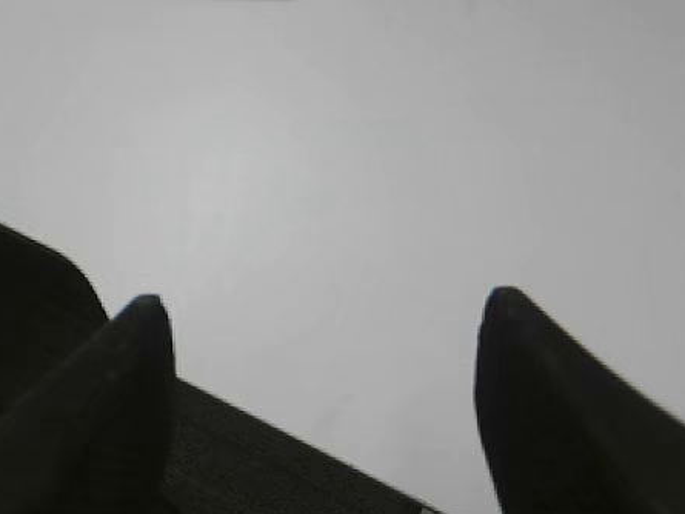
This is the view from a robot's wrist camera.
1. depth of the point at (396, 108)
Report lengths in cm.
Around 36.0 cm
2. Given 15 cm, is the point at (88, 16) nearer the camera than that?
No
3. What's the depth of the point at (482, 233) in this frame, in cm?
Around 34.2 cm
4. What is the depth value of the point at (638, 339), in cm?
Around 33.2 cm
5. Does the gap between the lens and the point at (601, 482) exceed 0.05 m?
Yes
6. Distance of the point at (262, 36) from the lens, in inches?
Around 14.5 in
